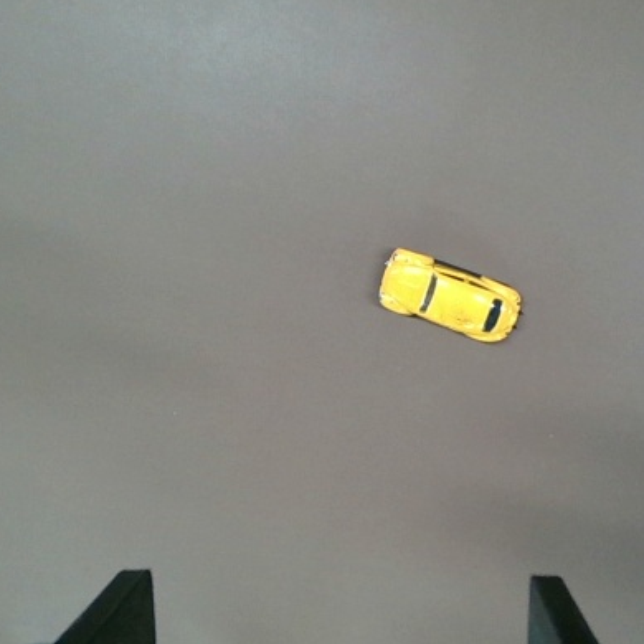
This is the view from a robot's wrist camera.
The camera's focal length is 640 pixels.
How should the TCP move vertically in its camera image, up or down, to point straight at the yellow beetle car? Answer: up
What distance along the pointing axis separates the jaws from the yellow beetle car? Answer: about 0.314 m
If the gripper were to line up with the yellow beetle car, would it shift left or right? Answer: right
